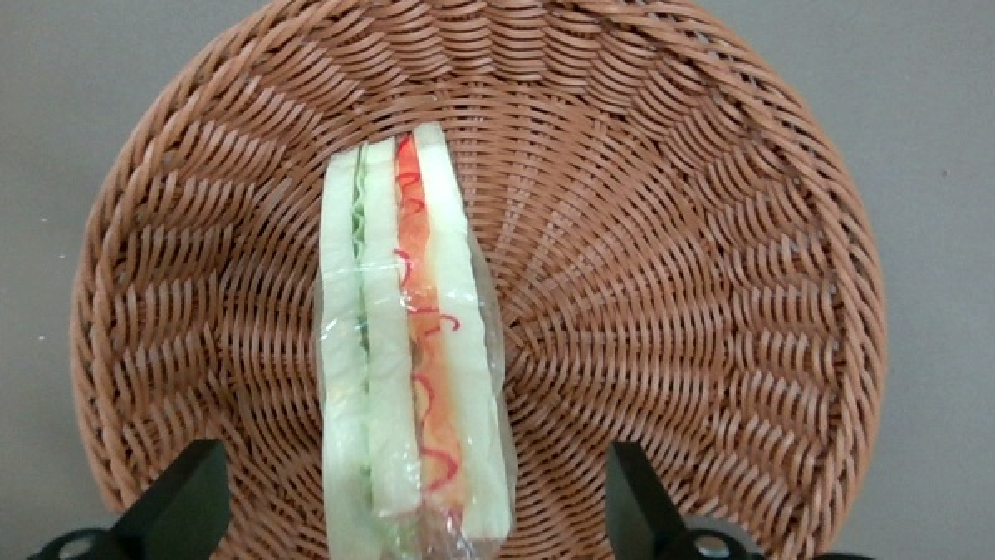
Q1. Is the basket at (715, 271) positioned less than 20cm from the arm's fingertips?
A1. Yep.

